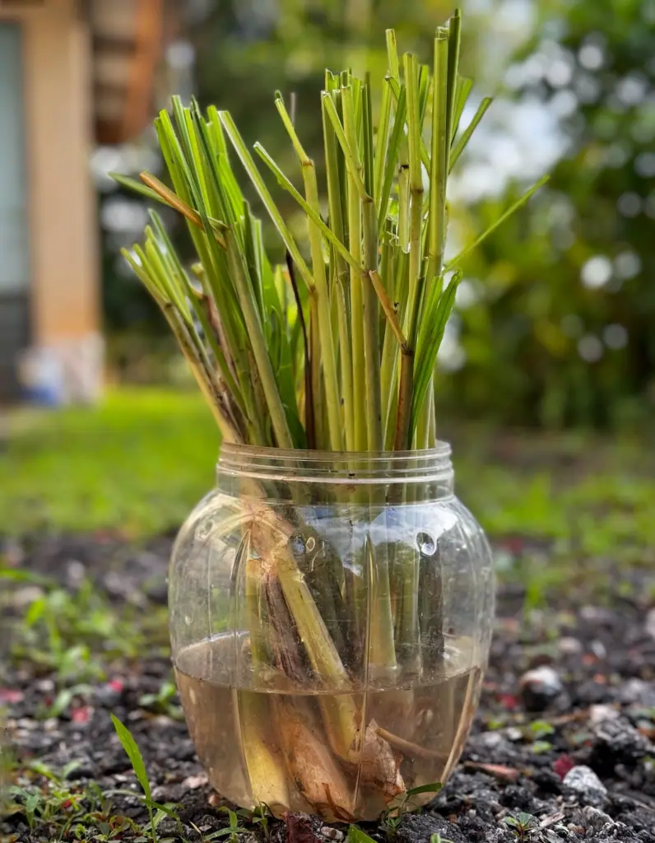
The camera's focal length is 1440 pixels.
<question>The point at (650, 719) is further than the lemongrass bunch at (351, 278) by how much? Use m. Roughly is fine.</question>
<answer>Approximately 0.21 m.</answer>
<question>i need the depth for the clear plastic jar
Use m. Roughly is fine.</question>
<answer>Approximately 0.62 m.</answer>
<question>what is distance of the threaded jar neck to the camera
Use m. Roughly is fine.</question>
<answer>Approximately 0.63 m.</answer>
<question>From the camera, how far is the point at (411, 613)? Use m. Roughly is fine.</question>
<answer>Approximately 0.64 m.</answer>
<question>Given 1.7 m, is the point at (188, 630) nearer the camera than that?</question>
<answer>Yep.</answer>
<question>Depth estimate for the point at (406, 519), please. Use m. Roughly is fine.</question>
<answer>Approximately 0.64 m.</answer>
